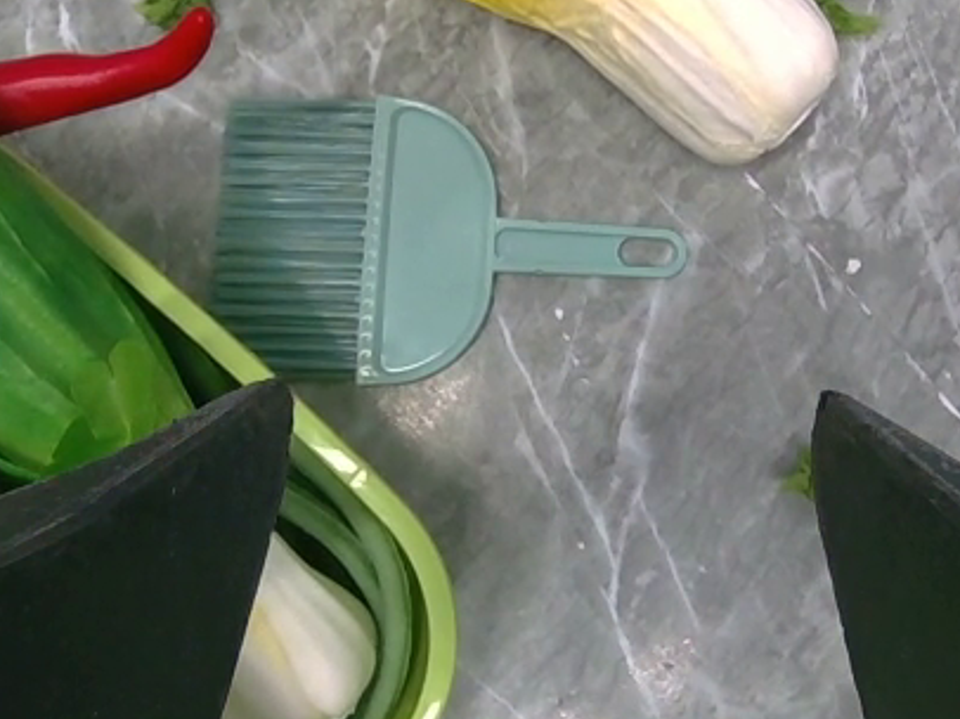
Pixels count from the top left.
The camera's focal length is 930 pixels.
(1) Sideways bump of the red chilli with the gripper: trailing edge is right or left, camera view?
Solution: right
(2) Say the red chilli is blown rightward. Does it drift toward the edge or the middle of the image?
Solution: the middle
